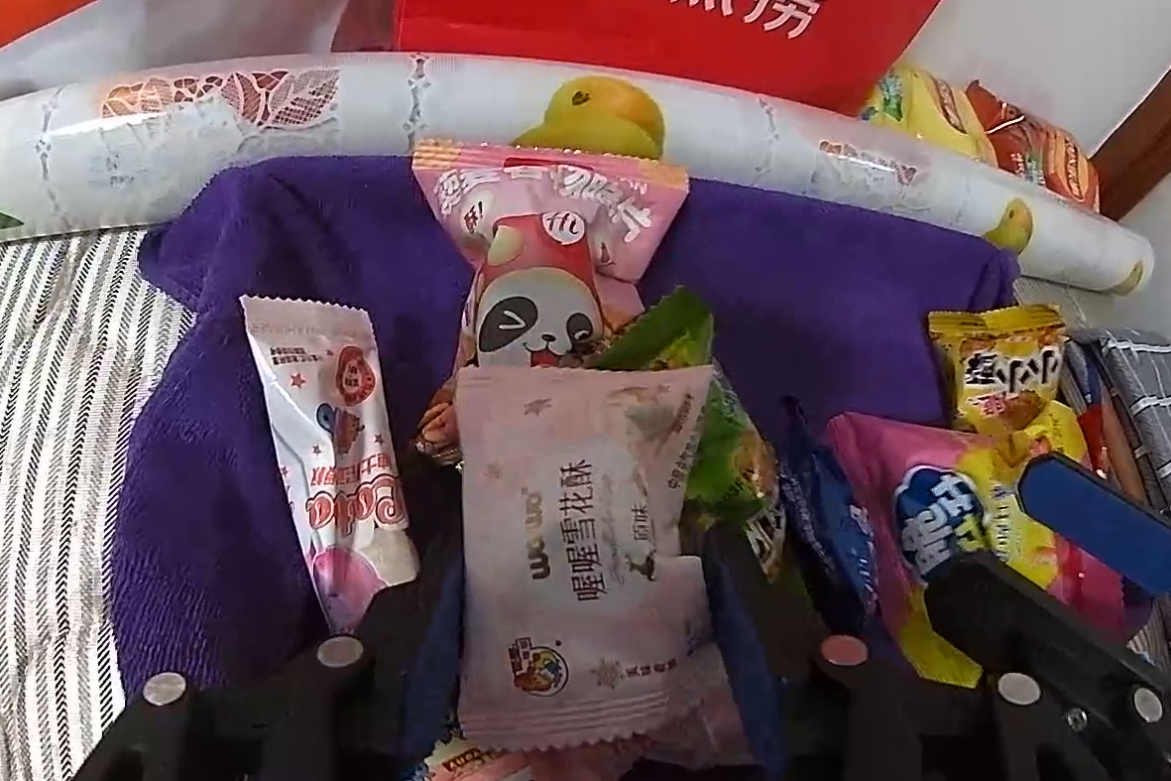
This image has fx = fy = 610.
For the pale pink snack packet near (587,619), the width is 0.041 metres.
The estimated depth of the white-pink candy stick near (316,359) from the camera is 0.125 metres.
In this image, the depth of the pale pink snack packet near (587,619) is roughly 0.100 metres.
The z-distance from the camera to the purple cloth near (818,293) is 0.236 metres.
